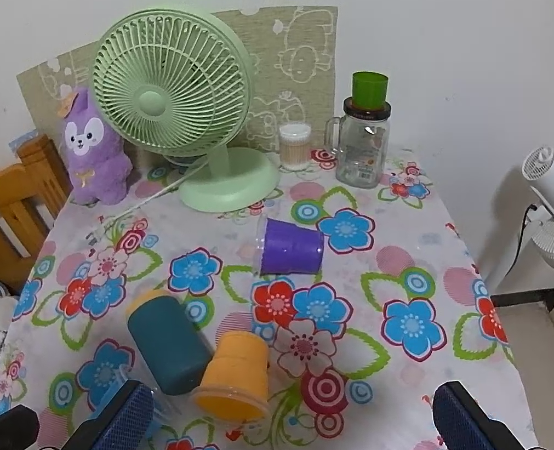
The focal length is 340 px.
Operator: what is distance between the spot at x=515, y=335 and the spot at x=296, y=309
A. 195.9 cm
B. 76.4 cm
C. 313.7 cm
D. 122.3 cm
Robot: D
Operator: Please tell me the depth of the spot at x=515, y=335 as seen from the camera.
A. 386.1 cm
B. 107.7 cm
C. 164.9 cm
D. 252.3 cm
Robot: B
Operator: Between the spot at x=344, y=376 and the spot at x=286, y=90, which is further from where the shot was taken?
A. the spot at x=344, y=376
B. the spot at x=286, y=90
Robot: B
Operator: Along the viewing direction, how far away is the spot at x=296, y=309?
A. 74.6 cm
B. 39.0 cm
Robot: B
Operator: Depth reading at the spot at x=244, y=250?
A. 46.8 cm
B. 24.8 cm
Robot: A
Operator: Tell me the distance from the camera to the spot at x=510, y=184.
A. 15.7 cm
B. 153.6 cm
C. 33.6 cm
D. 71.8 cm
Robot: D
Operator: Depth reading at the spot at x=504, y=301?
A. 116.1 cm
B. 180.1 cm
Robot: A
